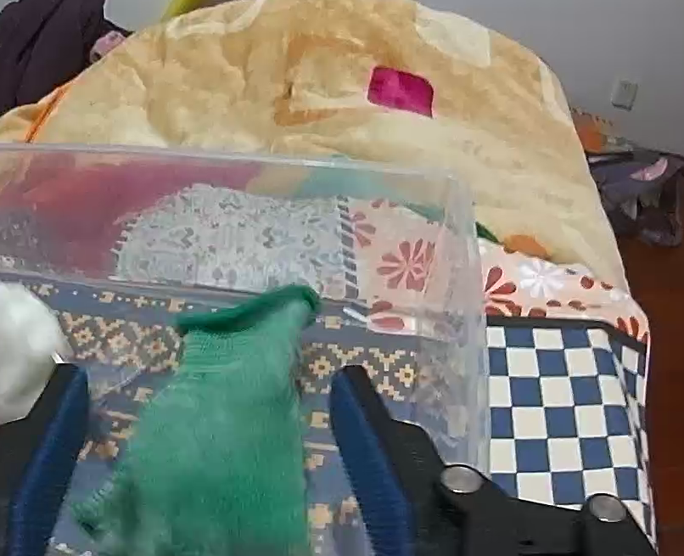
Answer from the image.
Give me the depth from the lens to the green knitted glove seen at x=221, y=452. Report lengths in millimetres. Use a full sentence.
The range from the camera to the green knitted glove seen at x=221, y=452 is 156 millimetres.
